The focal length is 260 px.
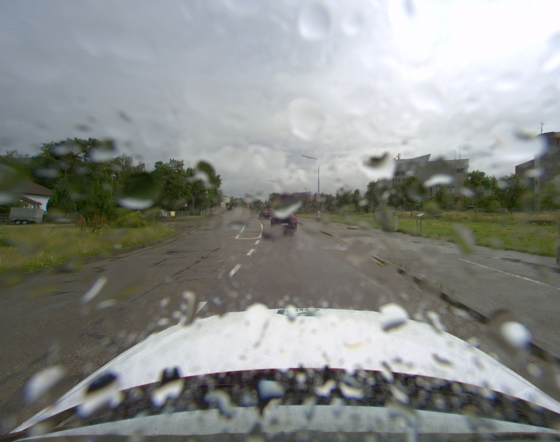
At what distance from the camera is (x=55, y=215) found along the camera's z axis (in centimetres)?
3794

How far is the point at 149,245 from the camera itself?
12.8 meters

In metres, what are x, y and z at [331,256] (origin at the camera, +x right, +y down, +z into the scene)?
(1.68, 1.12, 8.42)

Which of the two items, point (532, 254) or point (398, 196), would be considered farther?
point (398, 196)

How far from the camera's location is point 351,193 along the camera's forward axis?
62.7 m

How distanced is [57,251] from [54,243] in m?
1.02

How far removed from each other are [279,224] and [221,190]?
65.4 m

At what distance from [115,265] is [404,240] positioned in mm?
10887

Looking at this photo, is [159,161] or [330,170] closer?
[330,170]

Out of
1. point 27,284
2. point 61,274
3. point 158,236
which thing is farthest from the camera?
point 158,236

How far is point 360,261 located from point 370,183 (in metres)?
46.0

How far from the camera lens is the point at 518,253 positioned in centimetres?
727

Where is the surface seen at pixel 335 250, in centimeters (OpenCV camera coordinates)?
(204, 105, 943)

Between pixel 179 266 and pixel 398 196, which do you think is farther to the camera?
pixel 398 196

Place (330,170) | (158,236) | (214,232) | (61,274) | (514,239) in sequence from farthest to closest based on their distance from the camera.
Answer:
(330,170), (214,232), (158,236), (514,239), (61,274)

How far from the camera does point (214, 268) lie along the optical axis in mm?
7018

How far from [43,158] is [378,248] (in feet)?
258

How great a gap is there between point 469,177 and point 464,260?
26.2 metres

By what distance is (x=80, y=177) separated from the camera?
63458 mm

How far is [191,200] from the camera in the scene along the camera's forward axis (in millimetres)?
49339

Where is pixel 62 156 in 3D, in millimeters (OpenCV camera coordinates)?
(-54953, -16401, 68915)

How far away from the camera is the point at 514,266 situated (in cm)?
571

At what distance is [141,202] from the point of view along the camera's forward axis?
133 ft
